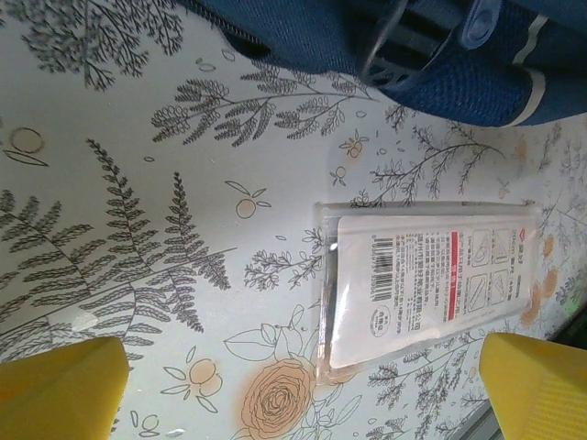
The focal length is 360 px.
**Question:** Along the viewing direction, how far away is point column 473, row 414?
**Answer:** 0.274 meters or so.

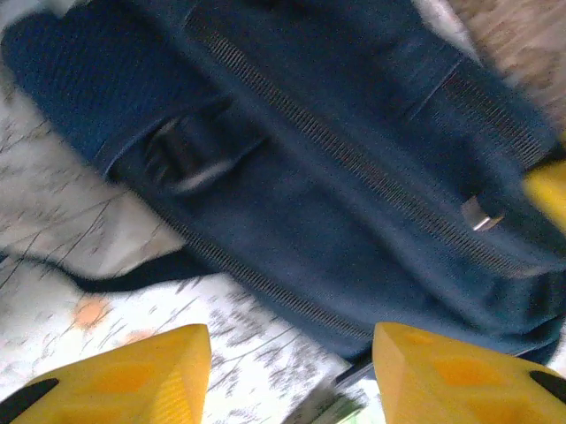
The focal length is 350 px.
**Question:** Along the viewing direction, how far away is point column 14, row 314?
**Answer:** 0.171 meters or so.

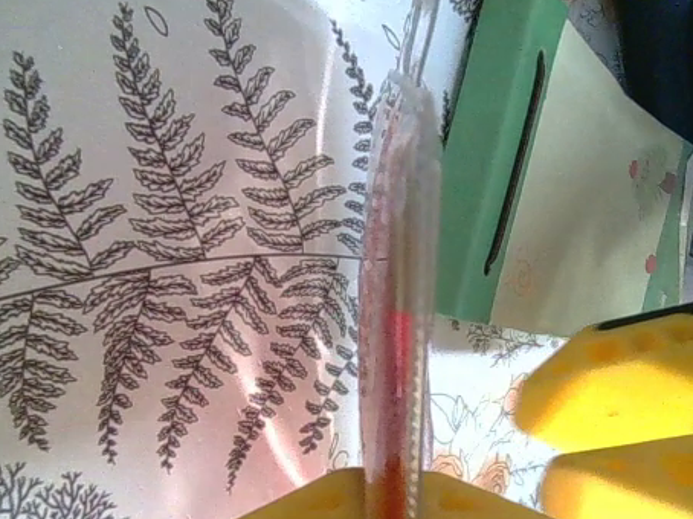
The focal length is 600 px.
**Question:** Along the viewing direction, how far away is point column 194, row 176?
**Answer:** 0.111 meters or so.

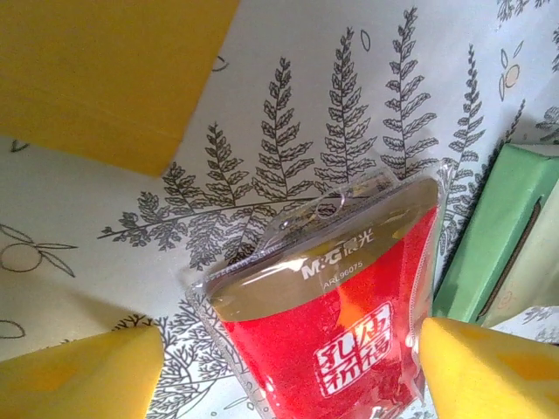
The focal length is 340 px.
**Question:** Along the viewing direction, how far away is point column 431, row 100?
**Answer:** 0.101 meters or so.

